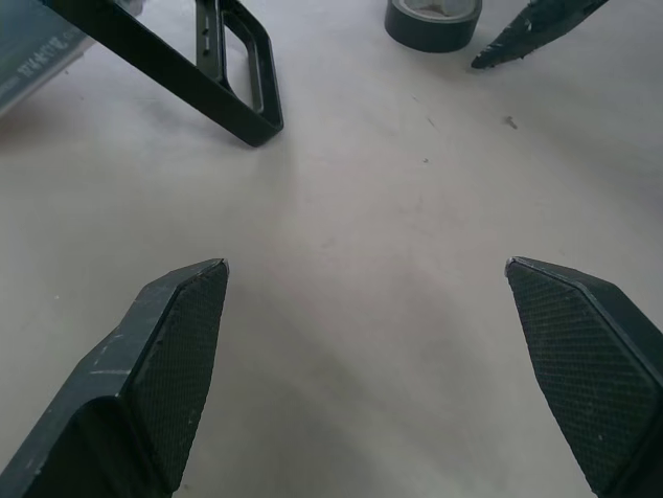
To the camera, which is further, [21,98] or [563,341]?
[21,98]

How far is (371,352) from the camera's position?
0.12 m

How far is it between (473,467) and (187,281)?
0.09 metres

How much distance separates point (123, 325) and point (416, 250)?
104mm

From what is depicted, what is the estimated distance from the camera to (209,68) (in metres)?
0.16

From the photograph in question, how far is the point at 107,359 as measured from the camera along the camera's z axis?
2.39 inches

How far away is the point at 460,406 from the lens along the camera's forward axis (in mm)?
117

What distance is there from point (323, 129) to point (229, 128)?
0.137 feet

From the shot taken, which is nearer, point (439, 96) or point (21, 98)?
point (21, 98)

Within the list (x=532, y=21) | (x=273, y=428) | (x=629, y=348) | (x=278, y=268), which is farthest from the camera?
(x=532, y=21)

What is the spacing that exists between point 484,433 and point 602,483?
5.0 centimetres

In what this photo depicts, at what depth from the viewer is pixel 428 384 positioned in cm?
12.0

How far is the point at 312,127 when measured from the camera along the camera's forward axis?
7.24 inches

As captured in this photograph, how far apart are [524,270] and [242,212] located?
0.328ft

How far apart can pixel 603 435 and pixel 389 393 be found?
2.37 inches

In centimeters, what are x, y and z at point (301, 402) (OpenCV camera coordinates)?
(-0.8, 4.3, 11.5)

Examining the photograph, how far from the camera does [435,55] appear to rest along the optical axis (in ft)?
0.72

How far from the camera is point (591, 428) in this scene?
6.9 centimetres

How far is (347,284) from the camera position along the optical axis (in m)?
0.14

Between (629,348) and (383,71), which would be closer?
(629,348)

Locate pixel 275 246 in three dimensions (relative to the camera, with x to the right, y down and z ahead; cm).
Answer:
(-2.0, -0.1, 14.6)

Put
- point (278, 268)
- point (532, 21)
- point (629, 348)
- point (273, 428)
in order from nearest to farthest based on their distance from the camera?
1. point (629, 348)
2. point (273, 428)
3. point (278, 268)
4. point (532, 21)

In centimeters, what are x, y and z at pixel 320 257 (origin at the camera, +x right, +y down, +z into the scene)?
(-0.4, 0.3, 14.5)
